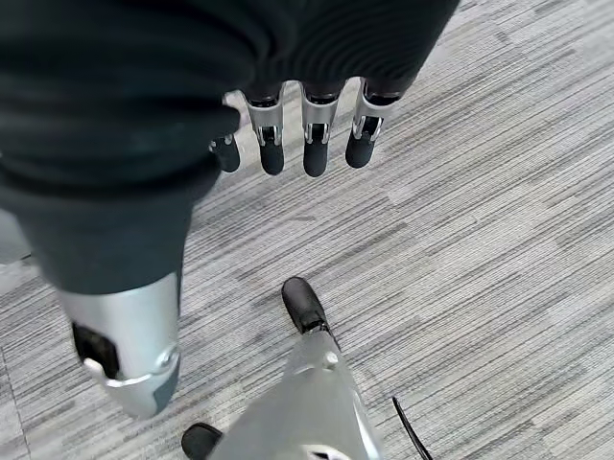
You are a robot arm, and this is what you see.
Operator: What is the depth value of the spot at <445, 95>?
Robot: Roughly 660 mm from the viewpoint.
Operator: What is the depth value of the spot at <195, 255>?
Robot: Roughly 626 mm from the viewpoint.
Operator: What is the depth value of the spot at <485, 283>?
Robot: Roughly 601 mm from the viewpoint.
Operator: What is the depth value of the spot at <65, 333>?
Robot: Roughly 613 mm from the viewpoint.
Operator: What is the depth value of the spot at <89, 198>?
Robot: Roughly 53 mm from the viewpoint.
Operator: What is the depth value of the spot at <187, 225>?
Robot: Roughly 73 mm from the viewpoint.
